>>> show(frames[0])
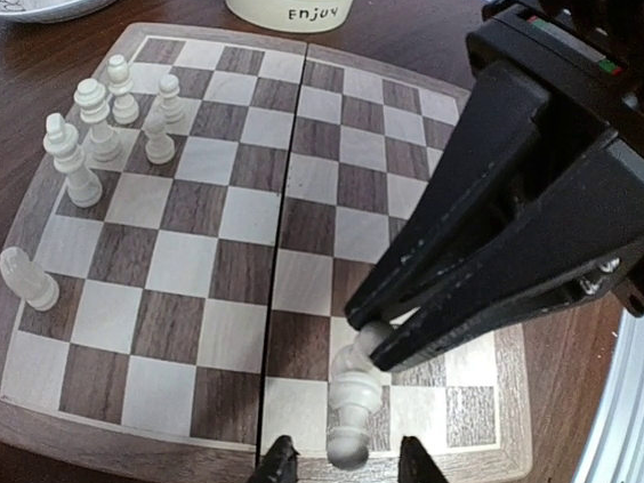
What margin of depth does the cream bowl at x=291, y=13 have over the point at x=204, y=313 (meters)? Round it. Something like 0.13 m.
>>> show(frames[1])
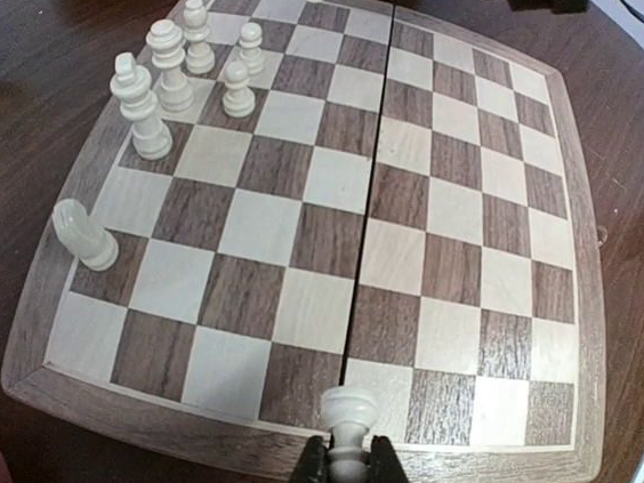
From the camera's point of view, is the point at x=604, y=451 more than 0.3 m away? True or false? false
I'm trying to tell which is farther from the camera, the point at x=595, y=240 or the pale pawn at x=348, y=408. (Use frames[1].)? The point at x=595, y=240 is farther.
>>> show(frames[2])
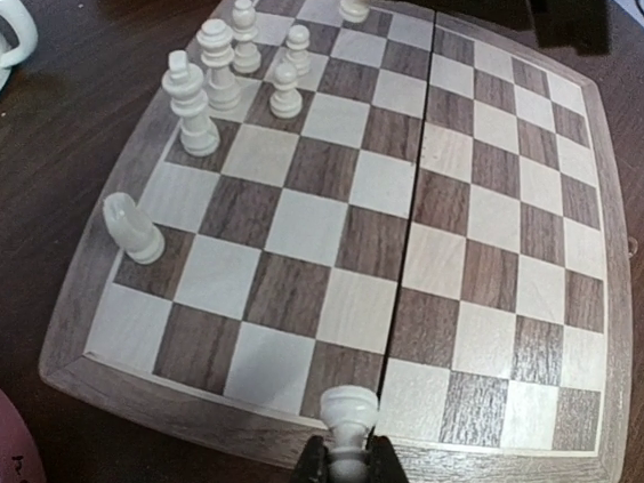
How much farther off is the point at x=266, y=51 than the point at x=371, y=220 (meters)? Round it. About 0.03 m.
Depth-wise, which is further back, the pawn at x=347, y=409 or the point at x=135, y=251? the point at x=135, y=251
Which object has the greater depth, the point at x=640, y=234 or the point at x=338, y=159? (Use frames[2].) The point at x=640, y=234 is the farther one.
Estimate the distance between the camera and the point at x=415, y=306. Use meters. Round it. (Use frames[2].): Roughly 0.16 m.
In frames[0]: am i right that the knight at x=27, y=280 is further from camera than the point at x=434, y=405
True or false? false
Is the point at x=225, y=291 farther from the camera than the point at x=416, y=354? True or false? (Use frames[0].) true
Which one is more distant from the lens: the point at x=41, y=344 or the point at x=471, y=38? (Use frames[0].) Probably the point at x=41, y=344.
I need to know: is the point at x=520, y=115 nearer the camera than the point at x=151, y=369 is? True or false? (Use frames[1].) false
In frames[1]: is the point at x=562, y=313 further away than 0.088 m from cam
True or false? true
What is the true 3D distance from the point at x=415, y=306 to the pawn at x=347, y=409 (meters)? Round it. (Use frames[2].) About 0.07 m apart.
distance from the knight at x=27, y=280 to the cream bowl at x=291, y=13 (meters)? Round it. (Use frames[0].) About 0.29 m, straight-line.
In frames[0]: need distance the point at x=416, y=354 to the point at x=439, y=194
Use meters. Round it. Estimated: 0.04 m.
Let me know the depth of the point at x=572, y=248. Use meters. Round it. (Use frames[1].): Roughly 0.18 m from the viewpoint.
